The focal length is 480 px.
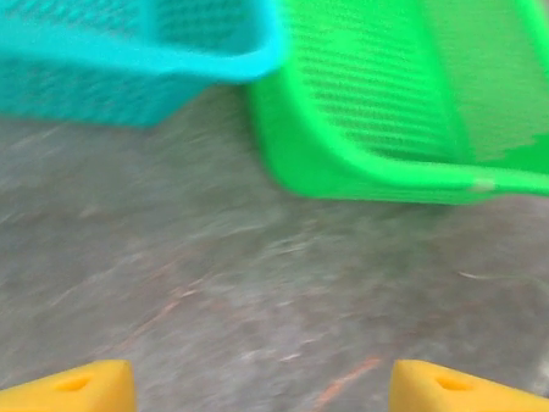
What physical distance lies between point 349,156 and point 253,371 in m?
0.129

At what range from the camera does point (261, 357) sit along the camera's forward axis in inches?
10.65

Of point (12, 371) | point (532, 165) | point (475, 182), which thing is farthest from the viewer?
point (532, 165)

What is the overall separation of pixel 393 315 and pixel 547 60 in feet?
0.765

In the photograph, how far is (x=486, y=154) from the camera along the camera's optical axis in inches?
15.93

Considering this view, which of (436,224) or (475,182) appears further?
(436,224)

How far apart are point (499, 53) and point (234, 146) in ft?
0.812

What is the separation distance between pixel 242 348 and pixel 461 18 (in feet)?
1.165

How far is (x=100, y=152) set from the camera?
0.278m

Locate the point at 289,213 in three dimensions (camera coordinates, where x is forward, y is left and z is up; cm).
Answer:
(32.1, -1.0, -0.5)

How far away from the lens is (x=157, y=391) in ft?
0.782

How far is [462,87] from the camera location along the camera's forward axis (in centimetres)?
43.0

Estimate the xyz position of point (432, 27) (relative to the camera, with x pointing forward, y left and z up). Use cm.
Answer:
(46.2, -15.1, 17.1)

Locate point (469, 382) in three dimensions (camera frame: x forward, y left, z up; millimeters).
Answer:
(81, -32, -29)

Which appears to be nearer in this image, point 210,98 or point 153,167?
point 153,167

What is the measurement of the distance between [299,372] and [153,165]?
0.150 metres

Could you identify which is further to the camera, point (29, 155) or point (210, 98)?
point (210, 98)

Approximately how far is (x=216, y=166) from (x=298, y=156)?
59 mm

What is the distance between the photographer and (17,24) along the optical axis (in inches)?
6.64

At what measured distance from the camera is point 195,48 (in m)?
0.281

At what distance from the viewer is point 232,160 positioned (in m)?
0.318

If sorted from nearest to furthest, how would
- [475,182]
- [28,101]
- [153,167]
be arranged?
[28,101], [475,182], [153,167]

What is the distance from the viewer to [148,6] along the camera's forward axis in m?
0.334
